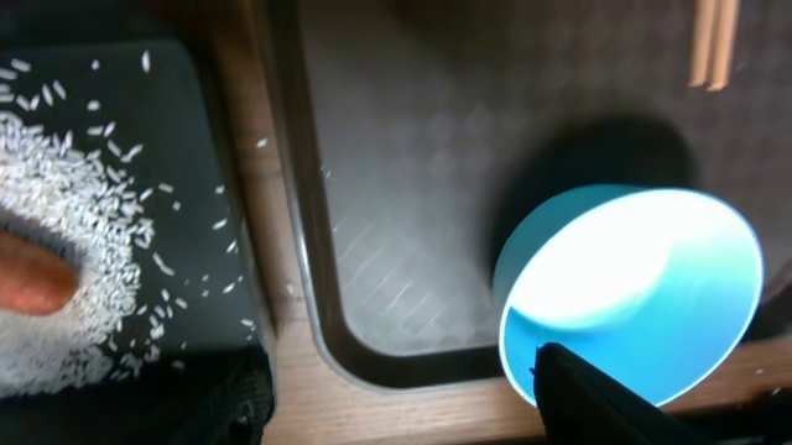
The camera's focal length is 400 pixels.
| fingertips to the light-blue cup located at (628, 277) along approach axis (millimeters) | 119 |
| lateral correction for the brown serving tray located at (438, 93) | right |
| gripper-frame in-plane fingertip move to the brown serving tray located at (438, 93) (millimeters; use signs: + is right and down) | [18, -46] |
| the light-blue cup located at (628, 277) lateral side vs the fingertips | right |
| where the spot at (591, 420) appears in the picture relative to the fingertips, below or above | below |
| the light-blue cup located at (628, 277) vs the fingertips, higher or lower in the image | higher |
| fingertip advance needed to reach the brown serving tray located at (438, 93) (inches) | 4.5 |
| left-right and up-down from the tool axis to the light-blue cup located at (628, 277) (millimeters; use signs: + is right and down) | [130, 55] |
